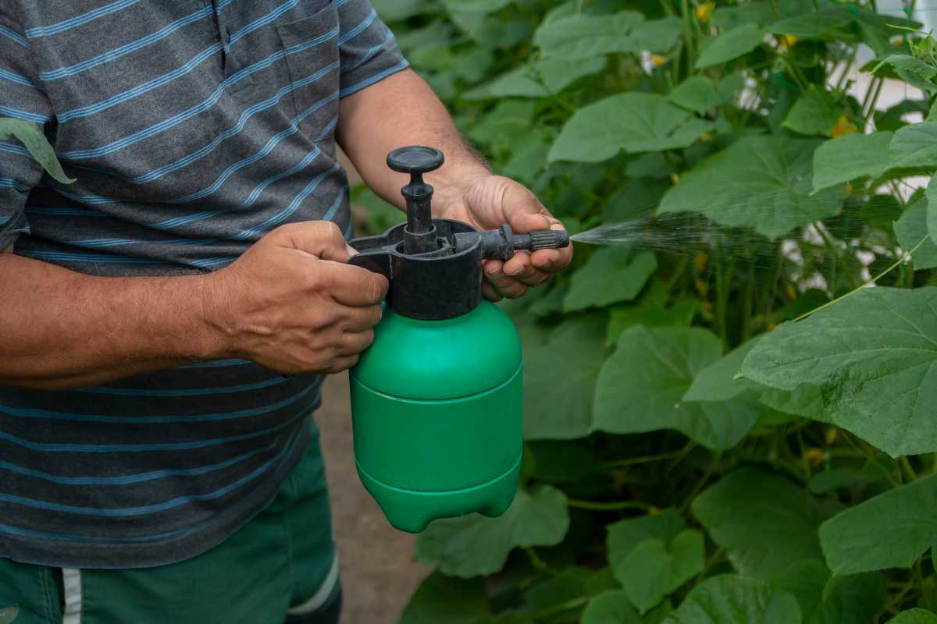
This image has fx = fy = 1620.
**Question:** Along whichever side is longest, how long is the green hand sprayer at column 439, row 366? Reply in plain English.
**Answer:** Probably 0.28 meters.

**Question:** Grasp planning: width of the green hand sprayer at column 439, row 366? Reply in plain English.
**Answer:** About 0.13 meters across.

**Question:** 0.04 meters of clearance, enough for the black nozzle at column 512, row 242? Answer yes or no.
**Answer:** Yes.

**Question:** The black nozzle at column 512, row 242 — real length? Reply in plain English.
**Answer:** Around 0.09 meters, longest side.

